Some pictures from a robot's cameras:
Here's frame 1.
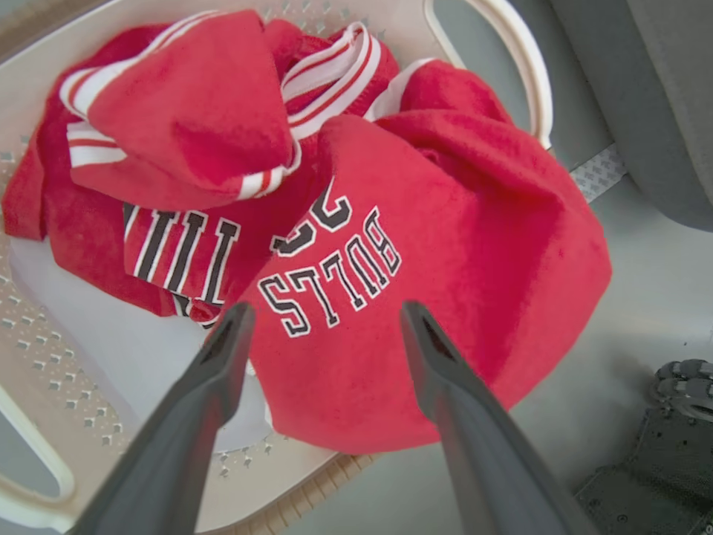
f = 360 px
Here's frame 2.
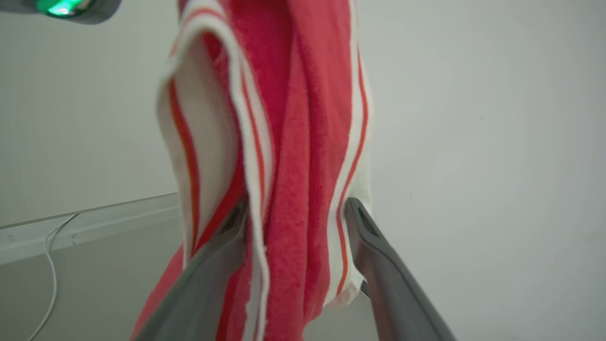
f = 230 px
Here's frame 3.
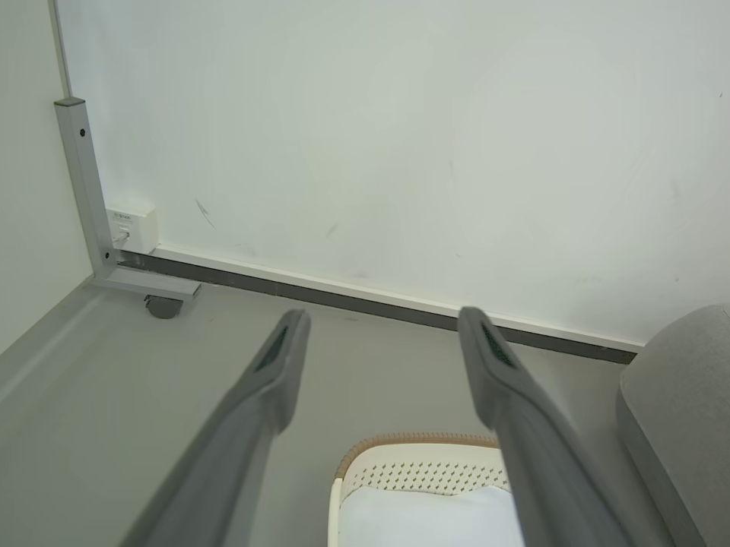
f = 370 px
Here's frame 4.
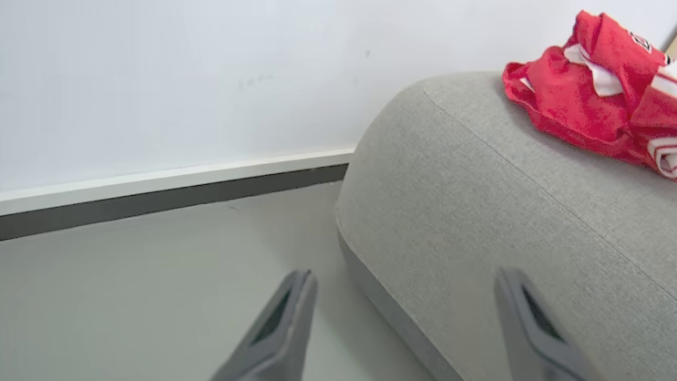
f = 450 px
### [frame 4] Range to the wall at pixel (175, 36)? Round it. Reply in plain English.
The camera depth at the wall at pixel (175, 36) is 0.57 m.

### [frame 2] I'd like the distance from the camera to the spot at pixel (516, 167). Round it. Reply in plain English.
From the look of it, the spot at pixel (516, 167) is 0.46 m from the camera.

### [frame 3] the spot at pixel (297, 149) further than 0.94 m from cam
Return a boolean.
False

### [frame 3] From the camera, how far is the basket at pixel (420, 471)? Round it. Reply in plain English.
The distance between the camera and the basket at pixel (420, 471) comes out to 0.48 m.

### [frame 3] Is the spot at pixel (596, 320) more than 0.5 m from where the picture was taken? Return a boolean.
True

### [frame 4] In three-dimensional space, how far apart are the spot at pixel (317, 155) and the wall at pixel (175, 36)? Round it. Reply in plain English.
distance from the spot at pixel (317, 155) to the wall at pixel (175, 36) is roughly 0.31 m

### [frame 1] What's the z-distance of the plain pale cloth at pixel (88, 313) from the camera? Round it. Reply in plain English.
The plain pale cloth at pixel (88, 313) sits 0.21 m from the camera.

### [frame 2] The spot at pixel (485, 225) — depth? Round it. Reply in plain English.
The spot at pixel (485, 225) appears at a camera distance of 0.52 m.

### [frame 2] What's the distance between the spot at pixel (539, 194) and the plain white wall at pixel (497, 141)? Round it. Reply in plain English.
The actual distance between the spot at pixel (539, 194) and the plain white wall at pixel (497, 141) is close to 0.13 m.

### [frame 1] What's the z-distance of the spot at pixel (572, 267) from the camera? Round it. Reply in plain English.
The spot at pixel (572, 267) is at a depth of 0.15 m.

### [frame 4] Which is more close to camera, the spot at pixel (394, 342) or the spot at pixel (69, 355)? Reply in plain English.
The spot at pixel (394, 342) and the spot at pixel (69, 355) differ in depth, and the closer of them is the spot at pixel (69, 355).

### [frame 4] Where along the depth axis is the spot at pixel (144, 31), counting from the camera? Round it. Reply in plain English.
Along the camera's viewing axis, the spot at pixel (144, 31) is 0.55 m out.

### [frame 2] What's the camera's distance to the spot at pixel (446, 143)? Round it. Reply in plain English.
The camera sees the spot at pixel (446, 143) at a depth of 0.55 m.

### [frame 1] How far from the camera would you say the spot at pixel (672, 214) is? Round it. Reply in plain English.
The range from the camera to the spot at pixel (672, 214) is 0.40 m.

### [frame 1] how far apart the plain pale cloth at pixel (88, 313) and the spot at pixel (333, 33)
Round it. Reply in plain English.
The actual distance between the plain pale cloth at pixel (88, 313) and the spot at pixel (333, 33) is close to 0.24 m.

